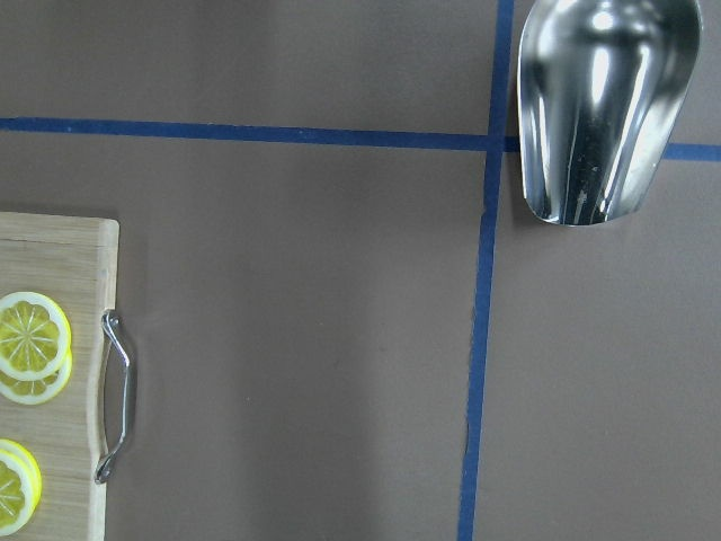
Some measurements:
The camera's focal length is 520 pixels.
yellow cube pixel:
Not visible
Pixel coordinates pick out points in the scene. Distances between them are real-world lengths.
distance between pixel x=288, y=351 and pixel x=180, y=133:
6 inches
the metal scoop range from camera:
12 inches
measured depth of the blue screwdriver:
Not in the image
